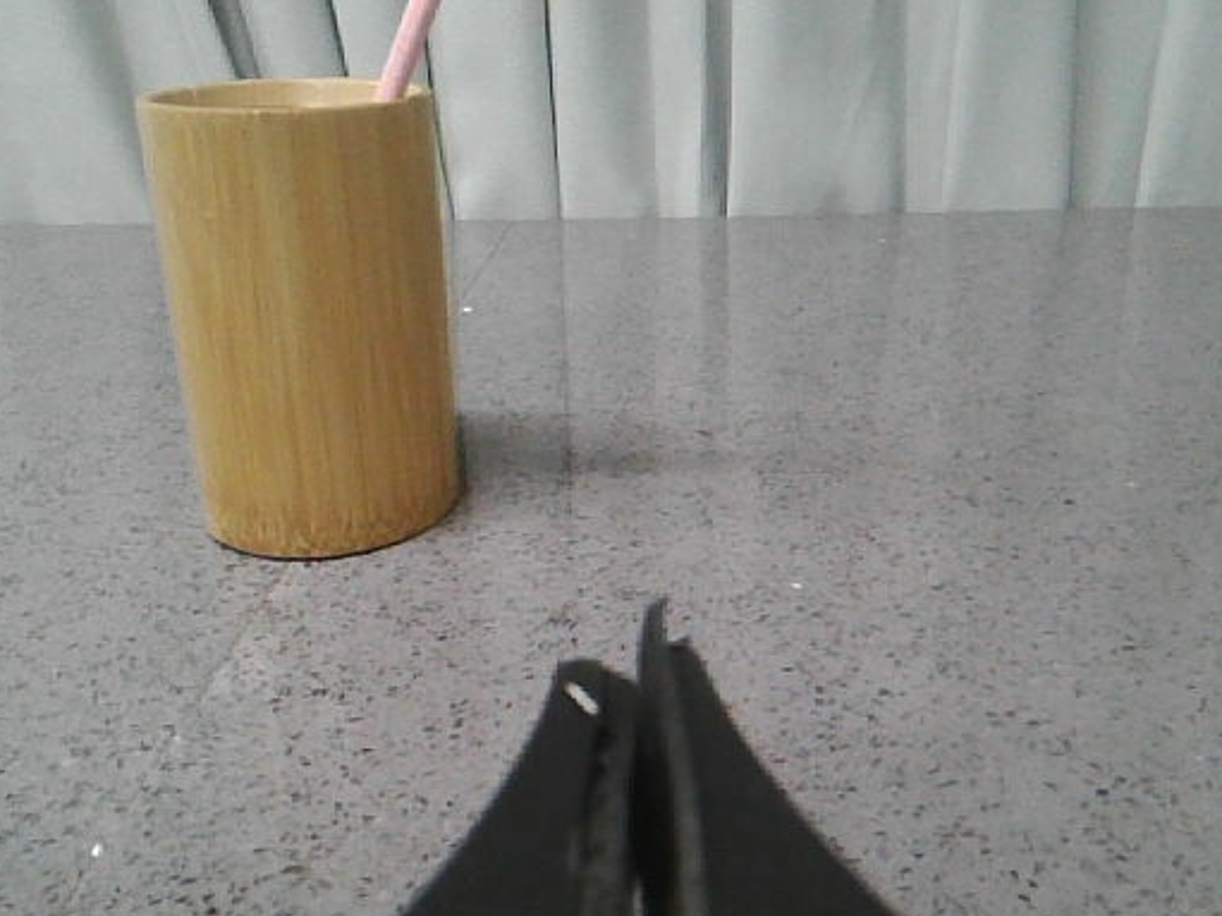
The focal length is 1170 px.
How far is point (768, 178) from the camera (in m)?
0.744
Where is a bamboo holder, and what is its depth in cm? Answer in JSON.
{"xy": [290, 185], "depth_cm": 30.8}
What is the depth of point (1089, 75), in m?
0.710
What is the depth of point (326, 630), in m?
0.314
